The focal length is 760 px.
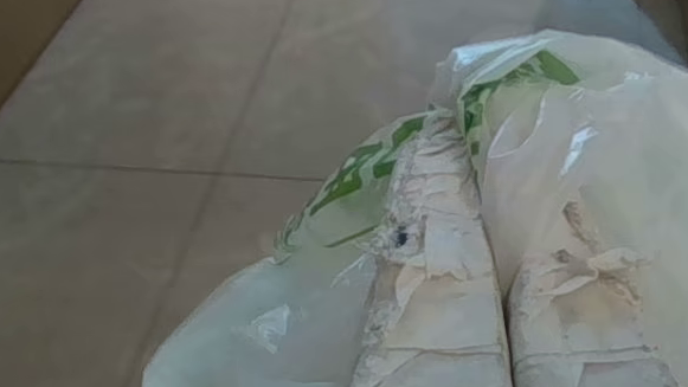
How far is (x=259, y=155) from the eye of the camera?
3.737 ft

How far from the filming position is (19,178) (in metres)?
1.169

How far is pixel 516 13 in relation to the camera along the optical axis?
1.308 metres

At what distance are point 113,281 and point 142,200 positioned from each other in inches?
5.43

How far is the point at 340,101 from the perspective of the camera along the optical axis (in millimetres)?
1202

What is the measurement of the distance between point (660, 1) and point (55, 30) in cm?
106.6

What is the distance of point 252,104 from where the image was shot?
1.223 meters

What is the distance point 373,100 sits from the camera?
1193mm

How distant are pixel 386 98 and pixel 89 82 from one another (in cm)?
50.0

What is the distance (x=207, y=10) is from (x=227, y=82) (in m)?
0.223

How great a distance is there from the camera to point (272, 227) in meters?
1.037

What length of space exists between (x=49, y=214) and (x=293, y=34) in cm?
49.6

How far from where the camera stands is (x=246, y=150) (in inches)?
45.29

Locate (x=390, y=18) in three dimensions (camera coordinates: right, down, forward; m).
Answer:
(0.082, -0.306, 1.339)

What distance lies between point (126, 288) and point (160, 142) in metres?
0.267

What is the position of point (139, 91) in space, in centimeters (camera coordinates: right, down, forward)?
(-32.9, -16.5, 128.1)

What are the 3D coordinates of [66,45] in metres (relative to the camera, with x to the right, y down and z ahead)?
(-0.481, -0.259, 1.391)

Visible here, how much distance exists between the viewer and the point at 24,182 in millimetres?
1164
